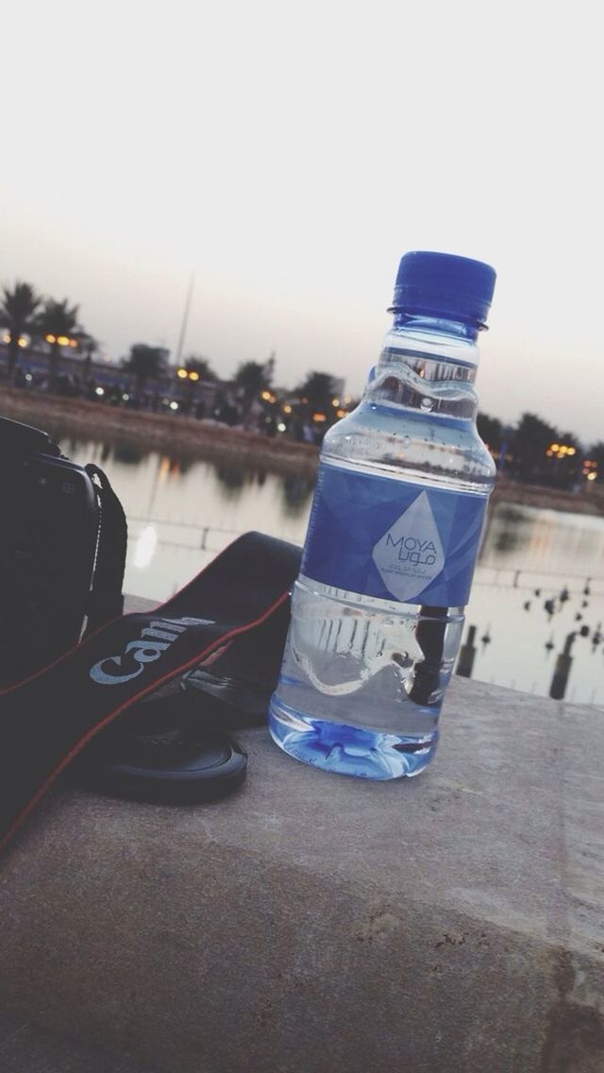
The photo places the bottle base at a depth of 0.466 metres.
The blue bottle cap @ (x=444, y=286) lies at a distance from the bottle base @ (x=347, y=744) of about 0.145 metres.
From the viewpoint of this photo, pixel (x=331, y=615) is 0.475 metres away.
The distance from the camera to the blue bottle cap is 0.428 metres.
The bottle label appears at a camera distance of 0.422 metres.
